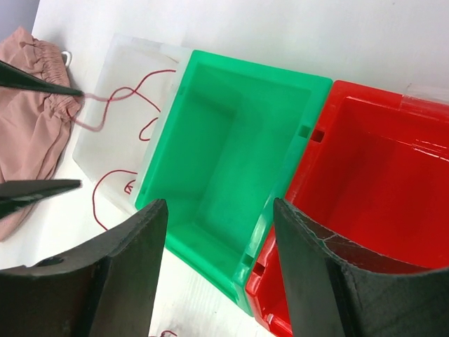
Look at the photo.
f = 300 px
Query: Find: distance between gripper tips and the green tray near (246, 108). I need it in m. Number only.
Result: 0.167
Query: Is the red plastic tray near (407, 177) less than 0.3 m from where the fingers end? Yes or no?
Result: yes
